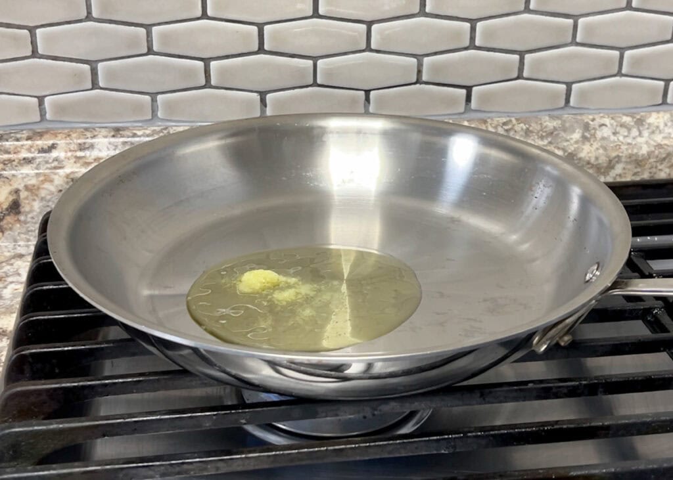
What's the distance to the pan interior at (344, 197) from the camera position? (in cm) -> I'd say 65.6 cm.
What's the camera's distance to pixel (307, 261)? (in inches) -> Approximately 23.9 in.
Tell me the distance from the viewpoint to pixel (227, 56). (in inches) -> I'd estimate 26.3 in.
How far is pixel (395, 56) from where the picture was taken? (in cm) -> Estimated at 68.1 cm.
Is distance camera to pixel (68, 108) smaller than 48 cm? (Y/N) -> N
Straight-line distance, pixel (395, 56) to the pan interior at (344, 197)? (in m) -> Around 0.089 m, point to point.
